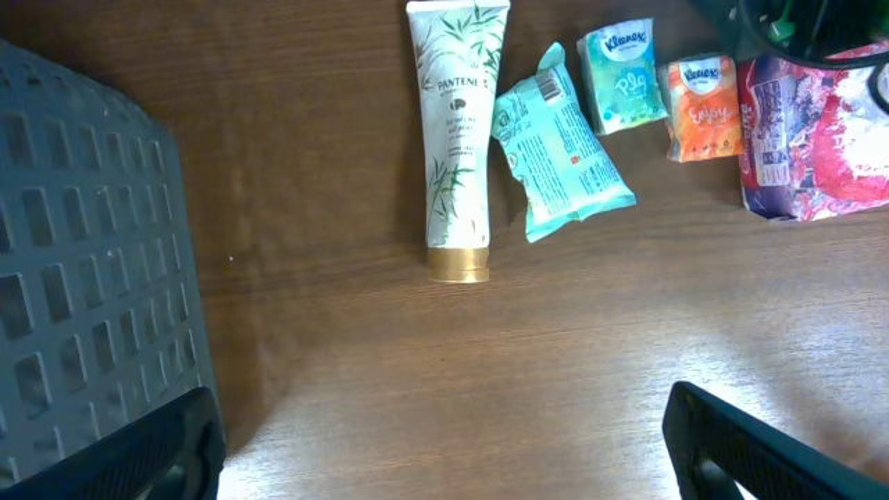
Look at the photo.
Cropping steadily from the right border, which object starts losing pixels first: the teal wipes packet @ (563,168) or the orange pack?
the orange pack
If a vertical line swept across the image from left to right, which would it hit last: the teal wipes packet @ (563,168) or the orange pack?
the orange pack
Moving sideways, through which edge could the dark grey basket @ (103,334) leave the frame only after the longer trip: right or left?
right
